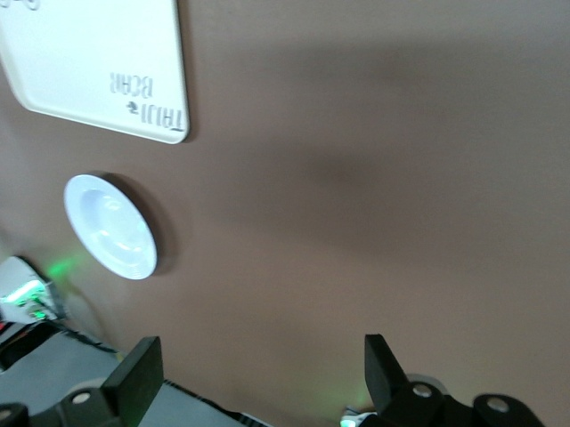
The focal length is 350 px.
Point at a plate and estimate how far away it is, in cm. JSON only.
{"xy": [105, 220], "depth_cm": 66.8}
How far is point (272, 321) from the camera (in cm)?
59.3
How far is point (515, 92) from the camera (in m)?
0.295
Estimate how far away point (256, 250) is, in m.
0.531
